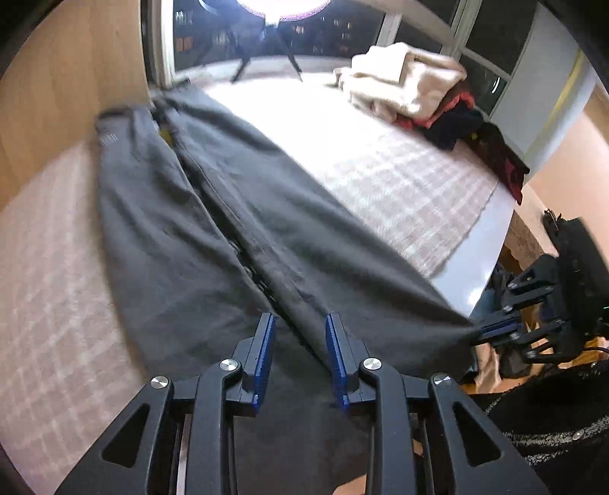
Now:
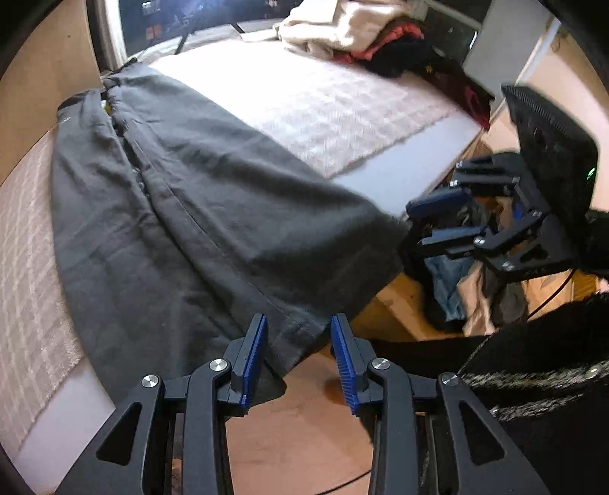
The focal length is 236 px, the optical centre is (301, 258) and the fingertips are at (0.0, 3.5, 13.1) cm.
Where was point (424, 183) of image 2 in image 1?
[483, 280]
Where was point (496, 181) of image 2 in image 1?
[535, 296]
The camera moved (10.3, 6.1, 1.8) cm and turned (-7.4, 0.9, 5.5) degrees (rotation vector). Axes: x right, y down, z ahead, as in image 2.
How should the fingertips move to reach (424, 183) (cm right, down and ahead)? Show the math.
Match in image 1: (483, 280)
Lens distortion: too large to triangulate
Estimated depth: about 23.6 cm
Right of the camera: about 14.1 cm
Down from the camera: about -8.6 cm
From the fingertips = (right, down, depth) - fingertips = (14.1, -8.6, 23.6) - (0.0, 3.5, 13.1) = (14.1, -12.1, 10.5) cm
Between the fingers? no
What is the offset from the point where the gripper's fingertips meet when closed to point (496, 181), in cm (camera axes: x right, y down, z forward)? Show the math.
Match in image 1: (535, 296)
Lens distortion: too large to triangulate
Estimated depth: about 14.7 cm
Right of the camera: about 17.3 cm
Down from the camera: about -6.8 cm
From the fingertips = (right, down, depth) - fingertips = (17.3, -6.8, 14.7) - (0.0, 3.5, 13.1) = (17.3, -10.3, 1.6) cm
Between the fingers? no
